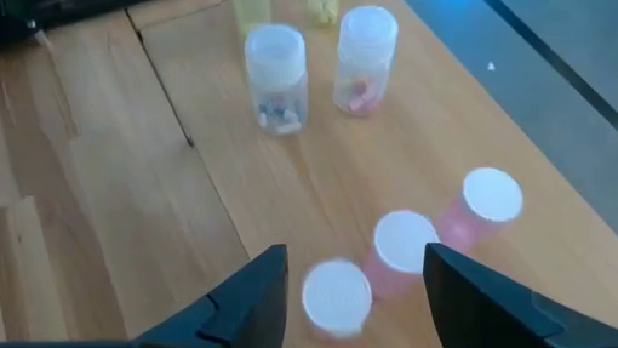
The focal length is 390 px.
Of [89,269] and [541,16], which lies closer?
[89,269]

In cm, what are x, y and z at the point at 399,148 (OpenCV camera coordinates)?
(5.9, -1.6, 25.5)

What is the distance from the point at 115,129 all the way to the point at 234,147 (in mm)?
246

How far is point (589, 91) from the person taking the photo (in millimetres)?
1608

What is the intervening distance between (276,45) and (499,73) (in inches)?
67.27

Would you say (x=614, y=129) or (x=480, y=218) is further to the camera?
(x=614, y=129)

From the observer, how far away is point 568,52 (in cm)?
172.0

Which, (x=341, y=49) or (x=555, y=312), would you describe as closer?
(x=555, y=312)

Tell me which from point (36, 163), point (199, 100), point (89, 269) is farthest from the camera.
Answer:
point (36, 163)

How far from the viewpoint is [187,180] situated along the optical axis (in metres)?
0.404

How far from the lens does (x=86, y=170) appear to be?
1.337 ft

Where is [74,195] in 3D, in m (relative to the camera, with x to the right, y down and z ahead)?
(-0.231, 0.022, 0.394)

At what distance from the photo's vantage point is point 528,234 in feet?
0.733

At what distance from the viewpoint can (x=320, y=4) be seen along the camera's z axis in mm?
291

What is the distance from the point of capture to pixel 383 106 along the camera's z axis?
27.2 centimetres

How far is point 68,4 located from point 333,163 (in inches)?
17.76

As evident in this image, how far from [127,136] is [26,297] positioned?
17.8 centimetres

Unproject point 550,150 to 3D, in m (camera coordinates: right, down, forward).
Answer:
(0.926, -0.088, 1.459)

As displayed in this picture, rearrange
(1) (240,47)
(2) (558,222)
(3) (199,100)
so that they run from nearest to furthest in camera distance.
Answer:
(2) (558,222) → (3) (199,100) → (1) (240,47)

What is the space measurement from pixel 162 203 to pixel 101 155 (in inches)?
3.55

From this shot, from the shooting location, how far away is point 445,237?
20.5 cm

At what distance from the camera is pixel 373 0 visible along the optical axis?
0.324 meters

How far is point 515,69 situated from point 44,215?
5.873ft
